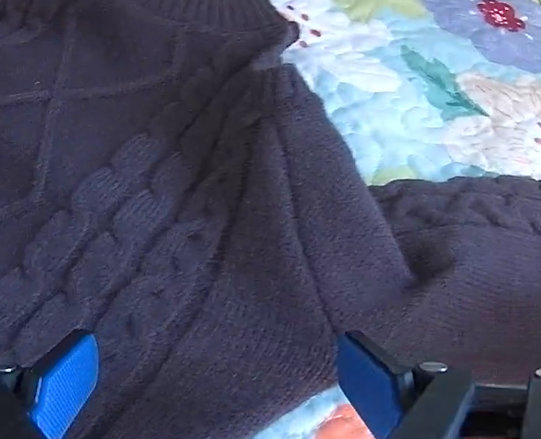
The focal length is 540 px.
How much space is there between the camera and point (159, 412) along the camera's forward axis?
0.185 m

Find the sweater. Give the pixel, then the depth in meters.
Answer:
(76, 174), 0.244 meters

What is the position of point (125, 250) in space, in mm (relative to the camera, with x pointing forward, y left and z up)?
(221, 61, -13)

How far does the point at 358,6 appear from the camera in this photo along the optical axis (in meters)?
0.405

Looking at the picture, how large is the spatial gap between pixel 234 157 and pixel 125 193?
53mm

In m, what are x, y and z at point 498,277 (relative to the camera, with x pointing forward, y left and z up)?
(0.239, -0.109, -0.027)

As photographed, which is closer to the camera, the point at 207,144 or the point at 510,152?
the point at 207,144

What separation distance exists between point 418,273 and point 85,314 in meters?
0.144

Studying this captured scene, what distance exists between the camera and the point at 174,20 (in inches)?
12.09

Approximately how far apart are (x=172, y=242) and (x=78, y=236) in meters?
0.041

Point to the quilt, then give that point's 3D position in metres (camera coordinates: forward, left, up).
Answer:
(458, 8), at (0.433, -0.171, 0.185)

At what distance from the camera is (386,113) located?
33.0cm

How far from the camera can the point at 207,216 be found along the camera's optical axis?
9.28 inches

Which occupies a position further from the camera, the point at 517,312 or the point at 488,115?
the point at 488,115

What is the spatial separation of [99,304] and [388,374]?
14.0 cm

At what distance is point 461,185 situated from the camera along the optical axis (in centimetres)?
27.4

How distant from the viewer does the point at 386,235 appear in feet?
0.753

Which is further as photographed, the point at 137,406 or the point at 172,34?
the point at 172,34

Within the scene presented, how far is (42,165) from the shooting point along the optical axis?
0.810ft
